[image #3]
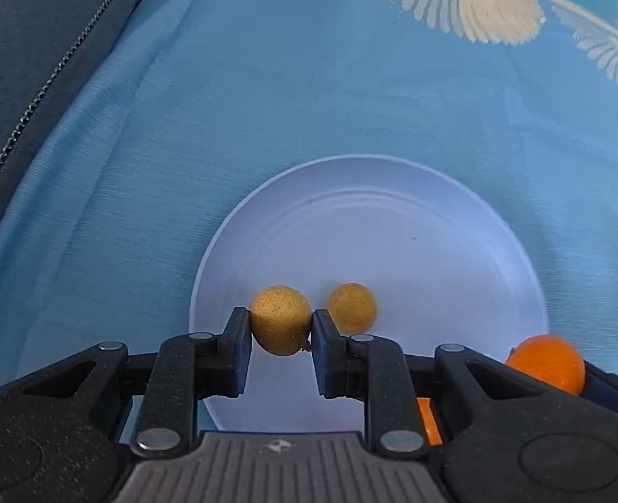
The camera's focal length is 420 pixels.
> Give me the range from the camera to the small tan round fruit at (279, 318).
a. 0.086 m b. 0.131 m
b
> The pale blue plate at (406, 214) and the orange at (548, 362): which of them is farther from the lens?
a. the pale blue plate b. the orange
a
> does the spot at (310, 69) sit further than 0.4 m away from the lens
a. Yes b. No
b
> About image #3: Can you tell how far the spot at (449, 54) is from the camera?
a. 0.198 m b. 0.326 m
b
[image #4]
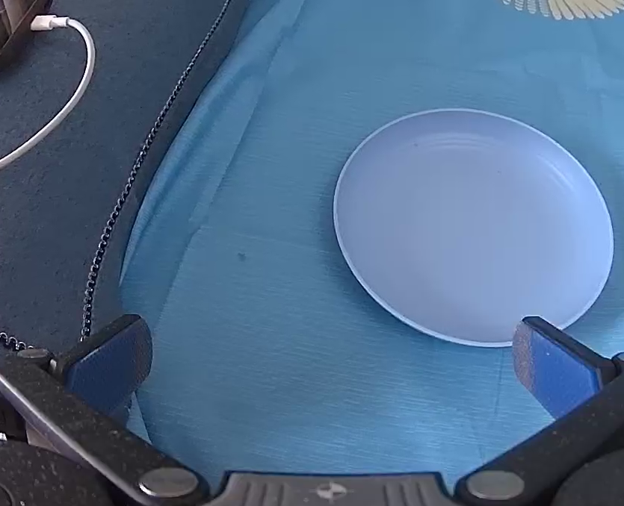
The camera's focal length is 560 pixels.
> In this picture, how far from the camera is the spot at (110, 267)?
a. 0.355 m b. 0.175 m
a
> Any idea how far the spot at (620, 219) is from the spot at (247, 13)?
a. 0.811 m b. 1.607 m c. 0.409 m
c
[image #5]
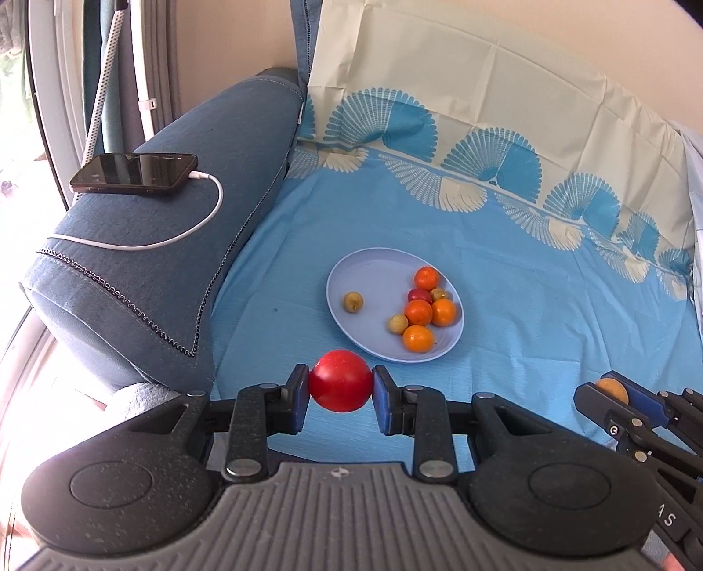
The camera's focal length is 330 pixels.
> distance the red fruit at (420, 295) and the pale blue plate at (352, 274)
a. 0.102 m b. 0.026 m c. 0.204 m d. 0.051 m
a
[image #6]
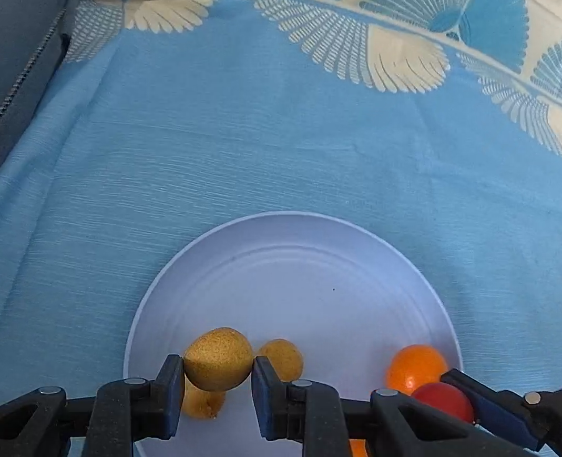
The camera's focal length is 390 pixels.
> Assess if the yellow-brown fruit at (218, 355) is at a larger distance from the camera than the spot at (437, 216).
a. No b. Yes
a
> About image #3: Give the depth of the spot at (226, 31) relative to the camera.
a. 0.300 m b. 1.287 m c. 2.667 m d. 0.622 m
a
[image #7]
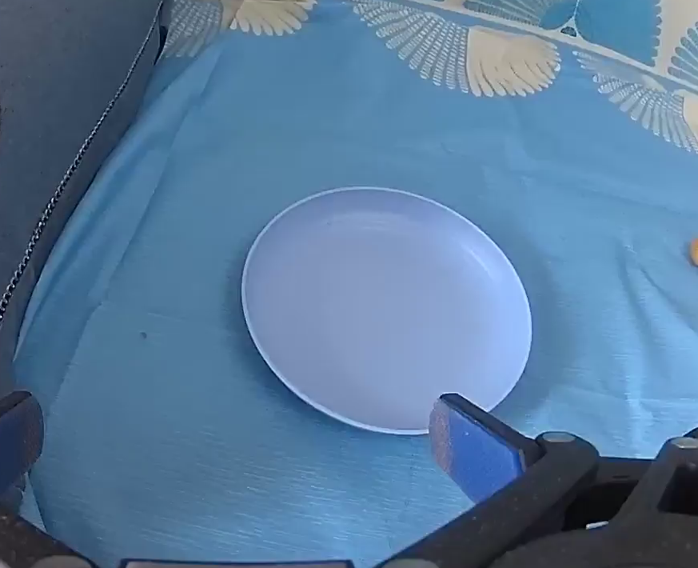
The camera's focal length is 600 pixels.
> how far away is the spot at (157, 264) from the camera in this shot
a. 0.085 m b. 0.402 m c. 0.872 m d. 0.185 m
b
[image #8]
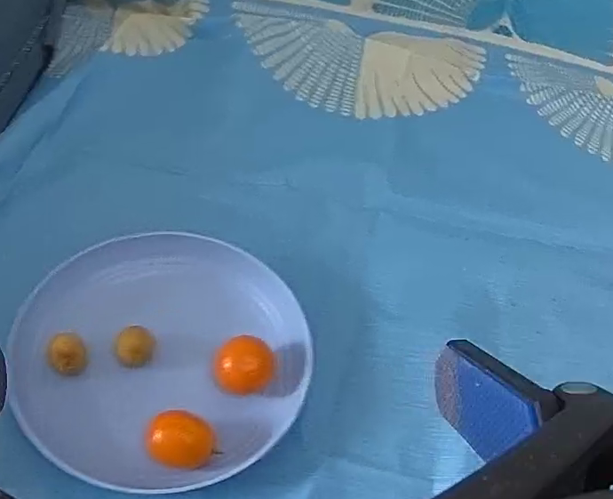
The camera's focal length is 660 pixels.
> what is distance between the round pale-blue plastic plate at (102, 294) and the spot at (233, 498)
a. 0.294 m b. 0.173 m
b
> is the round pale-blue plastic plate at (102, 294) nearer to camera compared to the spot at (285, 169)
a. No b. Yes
b
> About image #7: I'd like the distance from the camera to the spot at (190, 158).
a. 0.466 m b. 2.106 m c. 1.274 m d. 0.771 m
a
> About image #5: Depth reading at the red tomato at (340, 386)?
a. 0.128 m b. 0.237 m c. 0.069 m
a
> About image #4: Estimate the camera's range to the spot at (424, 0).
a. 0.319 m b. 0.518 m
b
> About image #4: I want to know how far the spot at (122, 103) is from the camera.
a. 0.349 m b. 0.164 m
a
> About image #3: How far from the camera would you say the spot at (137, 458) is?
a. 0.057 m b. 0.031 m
a
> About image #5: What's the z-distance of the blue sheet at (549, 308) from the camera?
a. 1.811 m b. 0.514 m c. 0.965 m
b
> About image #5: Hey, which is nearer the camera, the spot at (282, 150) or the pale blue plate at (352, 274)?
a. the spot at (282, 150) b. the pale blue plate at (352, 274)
b
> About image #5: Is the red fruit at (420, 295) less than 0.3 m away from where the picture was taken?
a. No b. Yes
a
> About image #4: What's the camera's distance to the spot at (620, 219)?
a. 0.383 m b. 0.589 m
a
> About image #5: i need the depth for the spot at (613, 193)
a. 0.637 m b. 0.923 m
a
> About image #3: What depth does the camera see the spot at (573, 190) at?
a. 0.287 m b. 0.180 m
a
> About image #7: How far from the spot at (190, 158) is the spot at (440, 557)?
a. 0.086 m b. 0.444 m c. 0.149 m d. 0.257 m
b
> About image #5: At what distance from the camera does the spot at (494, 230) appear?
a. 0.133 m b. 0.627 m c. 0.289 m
b
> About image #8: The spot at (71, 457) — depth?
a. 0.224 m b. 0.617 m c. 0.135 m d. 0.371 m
d
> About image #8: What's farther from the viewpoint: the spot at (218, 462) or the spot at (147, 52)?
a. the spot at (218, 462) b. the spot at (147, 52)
b
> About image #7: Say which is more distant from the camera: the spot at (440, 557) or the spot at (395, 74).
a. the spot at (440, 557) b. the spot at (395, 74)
b
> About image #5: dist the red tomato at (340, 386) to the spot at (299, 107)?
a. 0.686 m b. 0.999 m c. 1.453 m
a
